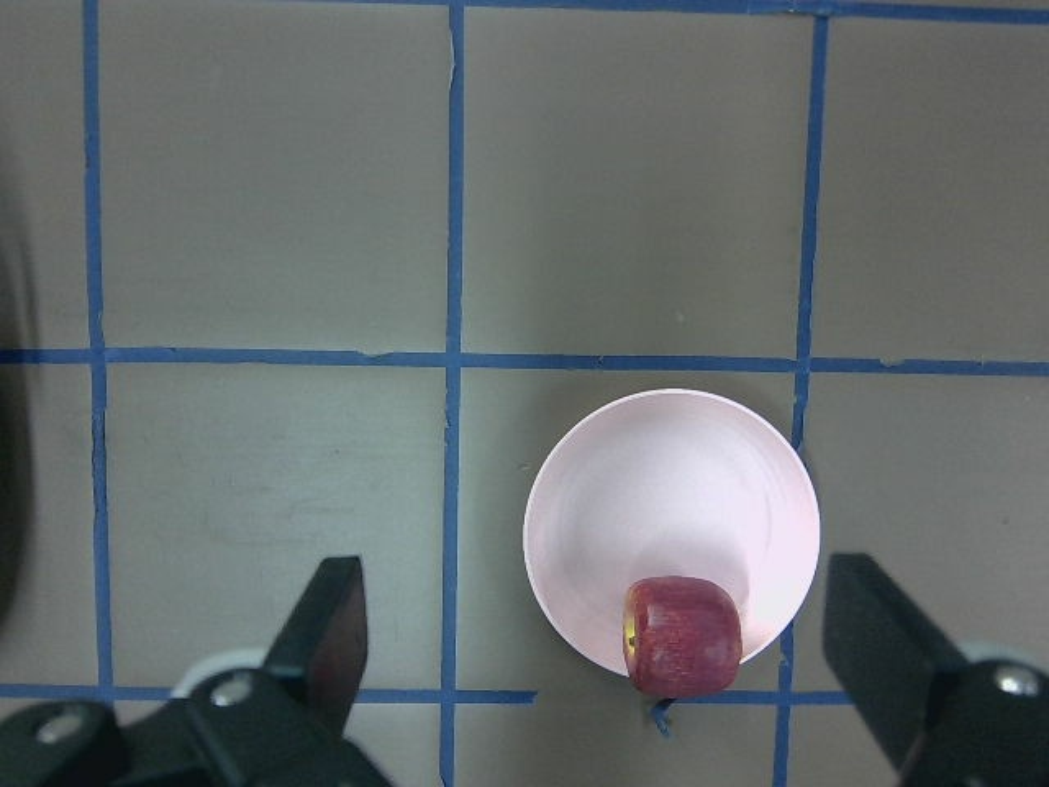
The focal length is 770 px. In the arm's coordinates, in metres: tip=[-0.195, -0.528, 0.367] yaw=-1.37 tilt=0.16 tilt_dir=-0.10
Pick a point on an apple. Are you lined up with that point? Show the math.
Apple: at (679, 638)
Where the gripper would land: (542, 418)
Offset right in the image: about 0.078 m
Offset up in the image: about -0.128 m
Image right, in the arm's axes = (cos(yaw), sin(yaw)) = (cos(-1.37), sin(-1.37)) = (0.199, -0.980)
Image up, in the arm's axes = (-sin(yaw), cos(yaw)) = (0.980, 0.199)
Move = offset right * image right + offset up * image up = 0.078 * (0.199, -0.980) + (-0.128) * (0.980, 0.199) = (-0.110, -0.102) m
Goal = tip + move = (-0.195, -0.528) + (-0.110, -0.102) = (-0.305, -0.630) m
Length of the move = sqrt((-0.110)^2 + (-0.102)^2) = 0.150 m
Lined up (within 0.02 m)? 0.150 >= 0.02, so no
